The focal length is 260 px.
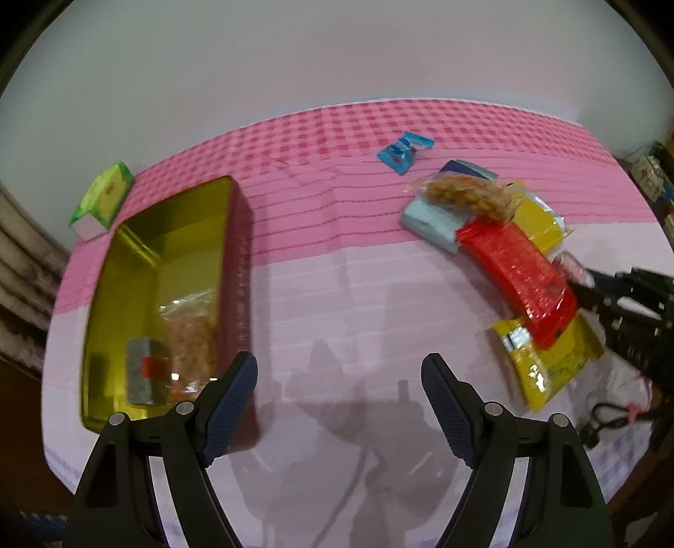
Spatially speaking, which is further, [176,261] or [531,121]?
[531,121]

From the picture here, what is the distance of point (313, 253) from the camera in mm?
224

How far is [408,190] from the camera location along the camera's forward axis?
246 mm

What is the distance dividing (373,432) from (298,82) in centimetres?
46.3

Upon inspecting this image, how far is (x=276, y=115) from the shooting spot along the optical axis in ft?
1.20

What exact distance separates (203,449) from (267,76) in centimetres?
45.5

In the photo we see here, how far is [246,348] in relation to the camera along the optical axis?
0.18 meters

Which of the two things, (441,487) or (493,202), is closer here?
(441,487)

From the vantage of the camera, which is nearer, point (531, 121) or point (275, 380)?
point (275, 380)

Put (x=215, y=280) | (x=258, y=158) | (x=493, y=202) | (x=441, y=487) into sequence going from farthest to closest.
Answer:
1. (x=258, y=158)
2. (x=215, y=280)
3. (x=493, y=202)
4. (x=441, y=487)

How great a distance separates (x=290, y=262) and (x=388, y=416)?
0.15 meters

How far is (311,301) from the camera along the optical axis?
0.20 metres

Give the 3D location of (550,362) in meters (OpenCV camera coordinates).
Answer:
(0.153, 0.055, 0.132)

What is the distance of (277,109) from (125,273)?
0.34 meters

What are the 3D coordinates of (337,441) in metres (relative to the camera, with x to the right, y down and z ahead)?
(0.000, 0.106, 0.152)

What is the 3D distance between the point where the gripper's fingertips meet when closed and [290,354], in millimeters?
67

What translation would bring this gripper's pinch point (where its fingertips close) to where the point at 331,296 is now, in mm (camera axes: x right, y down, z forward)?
(-5, -25, 72)

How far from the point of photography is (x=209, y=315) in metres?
0.21

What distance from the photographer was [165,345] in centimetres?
18.9

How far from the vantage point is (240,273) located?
195 millimetres

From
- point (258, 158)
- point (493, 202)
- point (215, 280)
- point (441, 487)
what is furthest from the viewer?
point (258, 158)

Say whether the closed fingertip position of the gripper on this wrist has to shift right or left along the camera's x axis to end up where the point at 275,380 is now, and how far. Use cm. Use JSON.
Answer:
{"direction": "left", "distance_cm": 4.5}

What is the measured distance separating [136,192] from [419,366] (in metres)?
0.51

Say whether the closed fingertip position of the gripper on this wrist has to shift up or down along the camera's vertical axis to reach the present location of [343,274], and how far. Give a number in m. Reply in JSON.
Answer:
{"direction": "up", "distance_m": 0.044}

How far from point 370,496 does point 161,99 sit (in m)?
0.58

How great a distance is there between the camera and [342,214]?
9.36 inches

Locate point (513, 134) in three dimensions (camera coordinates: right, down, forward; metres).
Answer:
(0.279, -0.239, 0.287)
